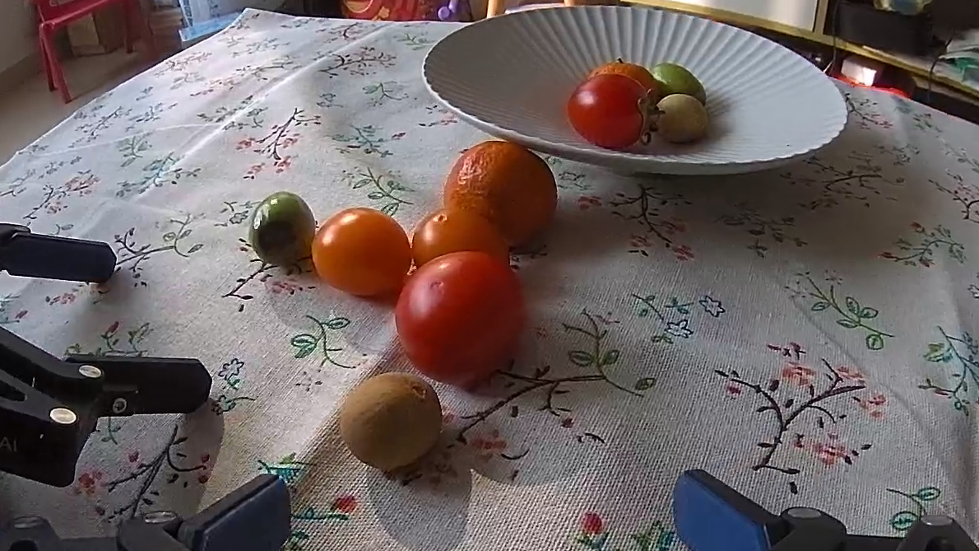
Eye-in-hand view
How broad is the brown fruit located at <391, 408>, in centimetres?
3 centimetres
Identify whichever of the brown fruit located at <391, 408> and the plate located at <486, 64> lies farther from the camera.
the plate
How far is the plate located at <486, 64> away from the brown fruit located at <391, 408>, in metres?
0.22 metres
